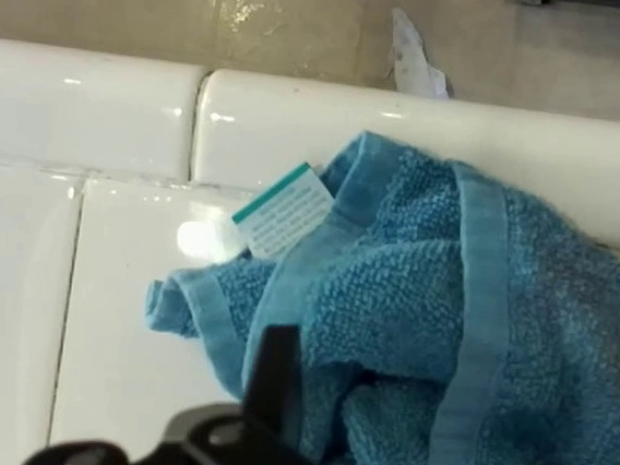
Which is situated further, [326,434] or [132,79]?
[132,79]

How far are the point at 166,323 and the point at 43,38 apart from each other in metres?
1.173

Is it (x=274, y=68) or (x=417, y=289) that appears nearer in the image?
(x=417, y=289)

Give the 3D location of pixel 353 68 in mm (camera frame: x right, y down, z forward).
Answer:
(67, -249, 1217)

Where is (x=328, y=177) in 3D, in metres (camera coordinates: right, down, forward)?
(0.006, -0.018, 0.264)

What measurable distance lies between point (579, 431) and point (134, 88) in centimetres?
18.2

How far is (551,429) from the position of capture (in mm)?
229

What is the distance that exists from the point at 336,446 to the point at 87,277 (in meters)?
0.109

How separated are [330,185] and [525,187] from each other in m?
0.064

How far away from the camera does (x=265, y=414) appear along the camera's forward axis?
0.125 m

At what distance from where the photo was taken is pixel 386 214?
24.2 cm

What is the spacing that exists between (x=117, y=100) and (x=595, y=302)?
17.0 centimetres

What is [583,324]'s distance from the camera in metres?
0.216

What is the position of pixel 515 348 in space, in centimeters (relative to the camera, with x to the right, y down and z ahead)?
(5.7, 3.2, 21.6)

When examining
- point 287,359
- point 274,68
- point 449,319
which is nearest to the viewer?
point 287,359

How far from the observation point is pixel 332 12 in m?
1.226

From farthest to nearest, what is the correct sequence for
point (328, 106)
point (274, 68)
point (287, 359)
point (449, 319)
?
1. point (274, 68)
2. point (328, 106)
3. point (449, 319)
4. point (287, 359)

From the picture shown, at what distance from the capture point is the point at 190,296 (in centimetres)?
22.9

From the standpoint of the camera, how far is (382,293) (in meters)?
0.215

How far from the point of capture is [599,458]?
22.0cm

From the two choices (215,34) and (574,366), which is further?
(215,34)

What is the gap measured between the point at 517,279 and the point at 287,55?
1061 millimetres

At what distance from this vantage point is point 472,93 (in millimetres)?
1179
